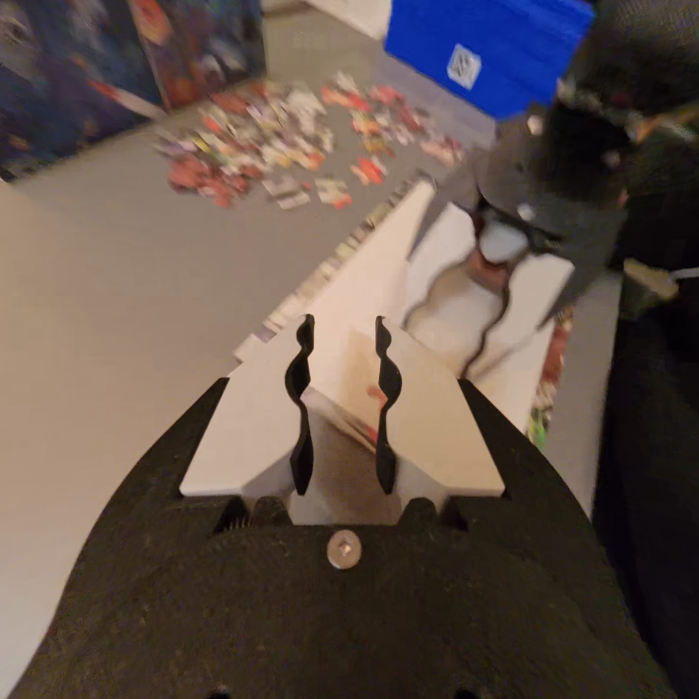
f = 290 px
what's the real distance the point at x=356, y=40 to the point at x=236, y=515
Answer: 649 millimetres
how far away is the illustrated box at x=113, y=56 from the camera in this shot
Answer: 228 millimetres
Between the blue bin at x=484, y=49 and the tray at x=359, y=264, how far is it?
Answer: 397 millimetres
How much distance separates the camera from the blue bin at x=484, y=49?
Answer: 394 millimetres
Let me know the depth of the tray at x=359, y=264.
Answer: 254 millimetres
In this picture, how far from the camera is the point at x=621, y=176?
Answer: 146 millimetres
